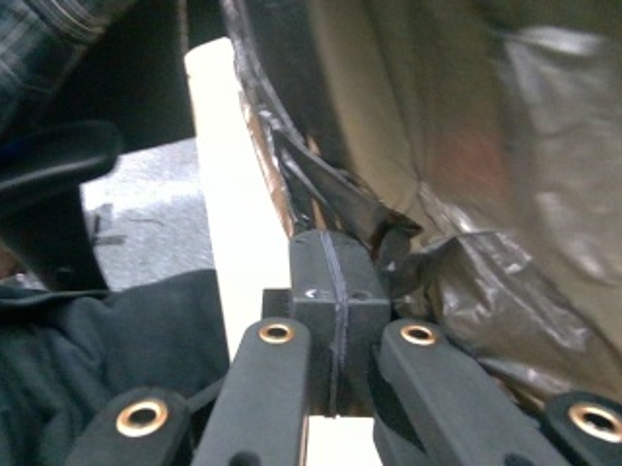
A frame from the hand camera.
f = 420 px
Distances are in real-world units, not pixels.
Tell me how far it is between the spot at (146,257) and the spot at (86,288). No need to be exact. 77 centimeters
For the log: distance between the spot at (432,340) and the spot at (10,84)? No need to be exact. 39 centimeters
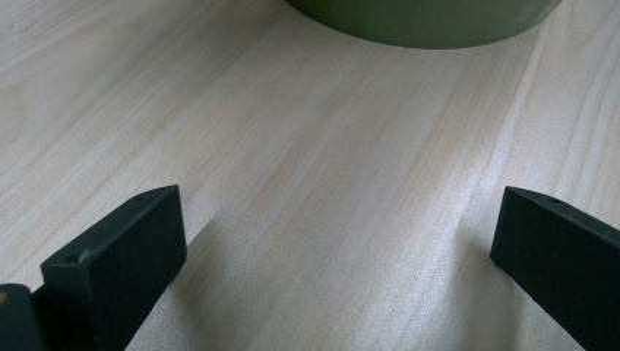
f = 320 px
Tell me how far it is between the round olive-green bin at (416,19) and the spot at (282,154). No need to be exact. 7 centimeters
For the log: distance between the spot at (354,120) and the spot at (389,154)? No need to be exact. 2 centimeters
